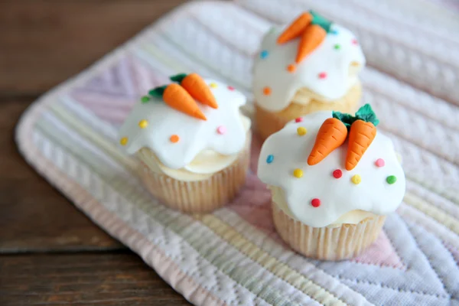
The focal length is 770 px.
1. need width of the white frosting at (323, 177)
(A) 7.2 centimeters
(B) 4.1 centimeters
A
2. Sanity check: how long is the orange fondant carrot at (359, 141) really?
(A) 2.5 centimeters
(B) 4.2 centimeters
A
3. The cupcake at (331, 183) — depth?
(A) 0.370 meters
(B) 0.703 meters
A
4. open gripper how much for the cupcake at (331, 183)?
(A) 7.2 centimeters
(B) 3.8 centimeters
A
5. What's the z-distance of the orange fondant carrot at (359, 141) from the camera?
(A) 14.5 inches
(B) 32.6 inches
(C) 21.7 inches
A
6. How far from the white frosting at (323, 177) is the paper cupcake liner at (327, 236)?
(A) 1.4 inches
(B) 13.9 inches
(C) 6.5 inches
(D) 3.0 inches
A
